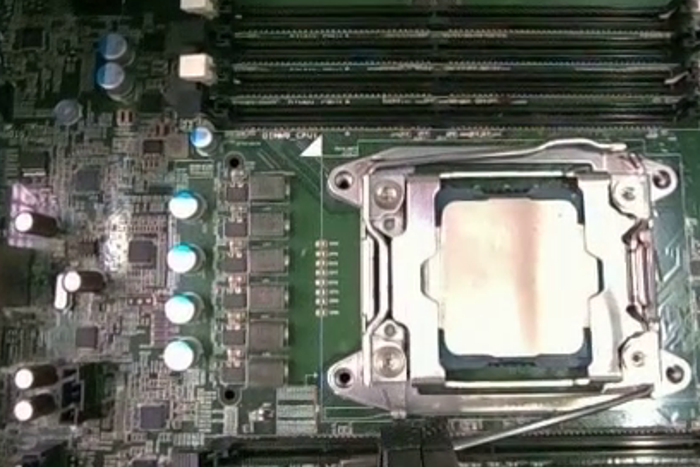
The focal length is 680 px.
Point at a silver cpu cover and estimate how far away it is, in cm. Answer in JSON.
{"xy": [510, 284], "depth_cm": 18.8}
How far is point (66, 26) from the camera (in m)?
0.205
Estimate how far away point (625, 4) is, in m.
0.207
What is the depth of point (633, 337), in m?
0.189
